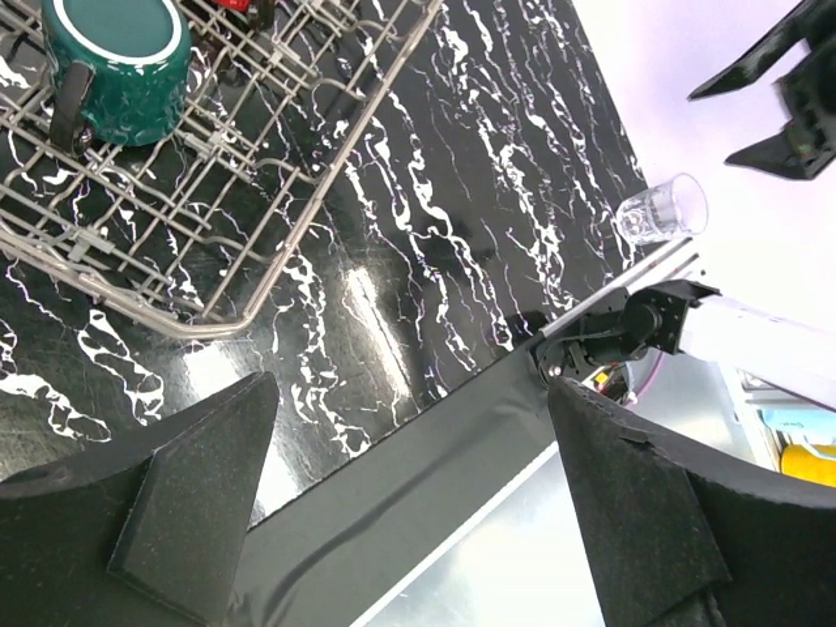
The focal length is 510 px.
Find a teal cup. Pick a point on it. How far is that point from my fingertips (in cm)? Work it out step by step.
Where the fingertips would meet: pixel (413, 384), depth ≈ 14.9 cm
Teal cup: pixel (118, 52), depth ≈ 31.2 cm
Forward = object depth - fingertip depth = 31.2 - 14.9 = 16.3 cm
Right of the fingertips ≈ -18.5 cm
Down from the fingertips ≈ -18.4 cm
Straight-line distance = sqrt(forward^2 + right^2 + down^2) = sqrt(16.3^2 + (-18.5)^2 + (-18.4)^2) = 30.8 cm
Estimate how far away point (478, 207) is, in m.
0.583
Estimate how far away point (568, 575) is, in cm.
57.6
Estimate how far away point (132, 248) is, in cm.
37.9
